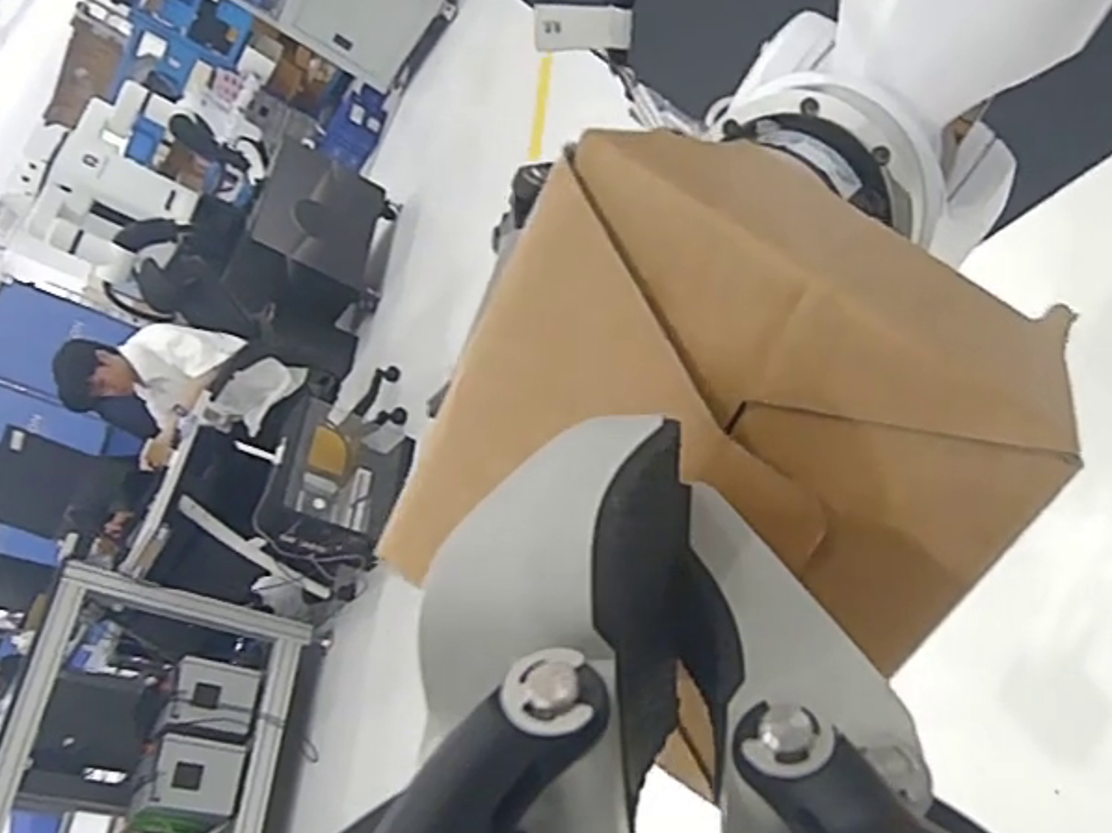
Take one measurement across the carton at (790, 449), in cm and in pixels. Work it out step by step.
Physical span ~ 9.9 cm
Edges: (480, 318), (1013, 543)
Span in pixels = sqrt((1013 - 480)**2 + (543 - 318)**2) = 579 px
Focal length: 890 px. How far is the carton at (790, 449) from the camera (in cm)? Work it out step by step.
Distance from the camera = focal length * physical span / span in pixels = 890 * 9.9 / 579 = 15.2 cm
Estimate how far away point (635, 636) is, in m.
0.109
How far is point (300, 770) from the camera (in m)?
3.049
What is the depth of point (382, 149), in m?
5.651
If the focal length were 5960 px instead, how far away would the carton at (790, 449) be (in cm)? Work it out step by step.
Distance from the camera = focal length * physical span / span in pixels = 5960 * 9.9 / 579 = 101.9 cm
